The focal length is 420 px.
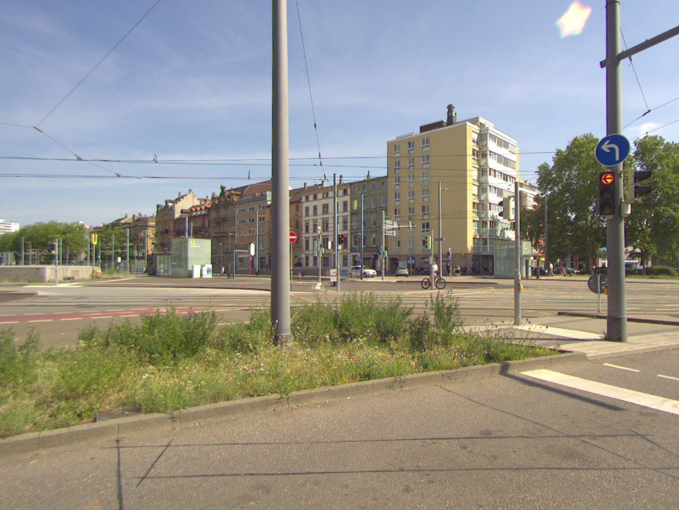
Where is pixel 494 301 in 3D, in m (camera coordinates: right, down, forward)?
(5.76, 1.67, 15.50)

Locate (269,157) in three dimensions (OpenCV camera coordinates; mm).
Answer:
(-1035, -1374, 6298)

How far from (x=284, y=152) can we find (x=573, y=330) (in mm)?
7031

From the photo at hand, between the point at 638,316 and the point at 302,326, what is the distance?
913 centimetres

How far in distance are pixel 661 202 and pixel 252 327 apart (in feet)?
218

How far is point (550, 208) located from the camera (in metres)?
60.9

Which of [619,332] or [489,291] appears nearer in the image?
[619,332]

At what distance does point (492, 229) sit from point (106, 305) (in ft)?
209

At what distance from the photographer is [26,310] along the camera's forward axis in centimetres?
1313

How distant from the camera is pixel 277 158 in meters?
6.32

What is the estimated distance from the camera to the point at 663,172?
2185 inches

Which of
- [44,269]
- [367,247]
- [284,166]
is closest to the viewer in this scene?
[284,166]

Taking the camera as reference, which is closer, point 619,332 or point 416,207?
point 619,332

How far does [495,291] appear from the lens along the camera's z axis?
70.5 feet

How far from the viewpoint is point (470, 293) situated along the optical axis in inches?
780

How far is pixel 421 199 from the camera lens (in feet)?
230

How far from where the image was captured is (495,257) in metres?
49.5

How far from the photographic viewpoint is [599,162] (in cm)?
813

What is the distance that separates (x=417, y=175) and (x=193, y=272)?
40.5 metres

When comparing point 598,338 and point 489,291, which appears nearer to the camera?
point 598,338

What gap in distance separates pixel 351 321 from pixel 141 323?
3.23 meters

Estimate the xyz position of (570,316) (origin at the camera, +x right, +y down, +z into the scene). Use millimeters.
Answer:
(6253, 1606, 11260)

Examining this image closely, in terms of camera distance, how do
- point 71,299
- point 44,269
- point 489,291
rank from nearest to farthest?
point 71,299
point 489,291
point 44,269
